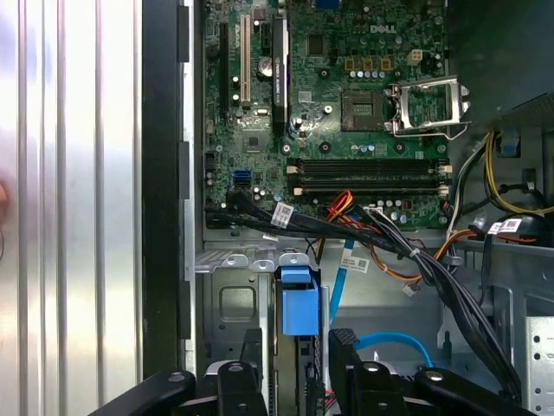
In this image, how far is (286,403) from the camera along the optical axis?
0.204 meters

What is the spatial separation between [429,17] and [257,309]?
34.9 cm

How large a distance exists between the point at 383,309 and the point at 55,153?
0.379 meters

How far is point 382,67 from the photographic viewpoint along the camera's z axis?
0.340 metres

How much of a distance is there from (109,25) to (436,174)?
37.0 cm

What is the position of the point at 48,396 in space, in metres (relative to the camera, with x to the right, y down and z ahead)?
(-0.235, 0.191, 0.352)

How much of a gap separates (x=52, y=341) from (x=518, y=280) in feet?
1.415

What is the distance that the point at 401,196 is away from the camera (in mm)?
342

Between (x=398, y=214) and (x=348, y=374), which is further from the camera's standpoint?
(x=398, y=214)

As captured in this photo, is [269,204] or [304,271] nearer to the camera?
[304,271]

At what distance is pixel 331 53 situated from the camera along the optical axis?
33.9 centimetres

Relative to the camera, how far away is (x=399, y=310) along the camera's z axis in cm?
35.9

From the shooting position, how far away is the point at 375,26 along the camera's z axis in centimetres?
34.7

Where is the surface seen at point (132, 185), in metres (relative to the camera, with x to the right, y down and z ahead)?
(-0.149, -0.028, 0.359)

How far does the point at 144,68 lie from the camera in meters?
0.181

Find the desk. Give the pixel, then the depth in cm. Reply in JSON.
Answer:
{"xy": [78, 216], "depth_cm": 35.6}

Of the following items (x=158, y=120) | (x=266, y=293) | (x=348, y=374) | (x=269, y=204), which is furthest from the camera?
(x=269, y=204)

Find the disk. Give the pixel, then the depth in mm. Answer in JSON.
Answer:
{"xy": [297, 303], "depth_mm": 200}

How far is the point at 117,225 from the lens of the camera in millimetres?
357
